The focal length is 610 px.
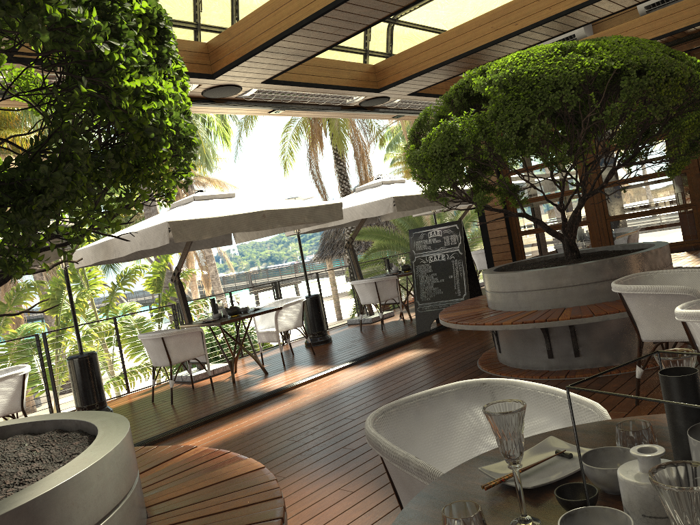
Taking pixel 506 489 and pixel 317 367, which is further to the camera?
pixel 317 367

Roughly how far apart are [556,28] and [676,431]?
540 cm

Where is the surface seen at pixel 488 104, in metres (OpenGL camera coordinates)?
(1.24, 1.32, -5.44)

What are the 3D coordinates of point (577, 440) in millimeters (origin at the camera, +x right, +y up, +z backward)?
(400, -334, -1067)

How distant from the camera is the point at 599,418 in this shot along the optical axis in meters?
1.71

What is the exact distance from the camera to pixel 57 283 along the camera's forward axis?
11302 millimetres

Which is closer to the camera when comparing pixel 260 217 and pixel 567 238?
pixel 567 238

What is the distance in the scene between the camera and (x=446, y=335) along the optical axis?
7.55 m

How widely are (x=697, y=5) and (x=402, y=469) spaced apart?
690 cm

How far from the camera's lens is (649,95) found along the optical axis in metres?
4.17

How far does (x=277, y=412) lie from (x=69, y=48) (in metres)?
4.42

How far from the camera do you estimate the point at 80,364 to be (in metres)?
6.32

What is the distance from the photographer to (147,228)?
19.8 ft

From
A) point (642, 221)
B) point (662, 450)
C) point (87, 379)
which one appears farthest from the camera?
point (642, 221)

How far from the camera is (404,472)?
166 cm

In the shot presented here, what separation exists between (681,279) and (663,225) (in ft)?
13.3

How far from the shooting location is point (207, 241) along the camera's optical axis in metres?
8.80

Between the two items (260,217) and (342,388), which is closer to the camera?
(342,388)

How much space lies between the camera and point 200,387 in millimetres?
7150

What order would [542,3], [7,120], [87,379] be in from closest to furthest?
[542,3], [87,379], [7,120]

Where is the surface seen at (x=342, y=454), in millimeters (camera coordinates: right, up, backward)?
(-51, -1324, -3935)

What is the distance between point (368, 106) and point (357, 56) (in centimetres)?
71

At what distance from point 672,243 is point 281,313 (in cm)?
496
